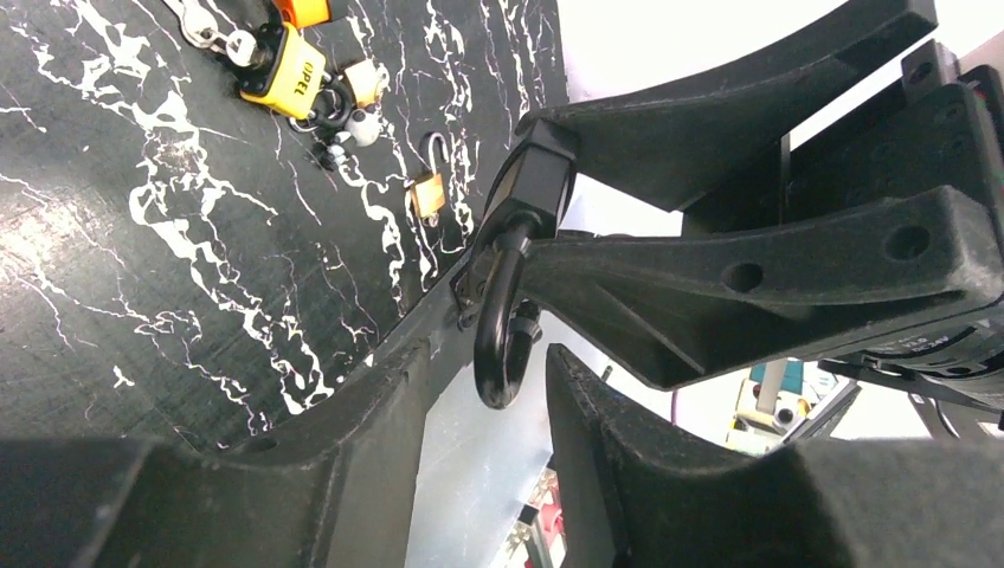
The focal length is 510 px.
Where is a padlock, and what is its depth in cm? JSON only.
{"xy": [281, 82], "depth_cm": 30.2}
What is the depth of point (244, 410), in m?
0.357
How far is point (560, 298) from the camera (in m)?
0.170
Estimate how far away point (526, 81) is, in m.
0.596
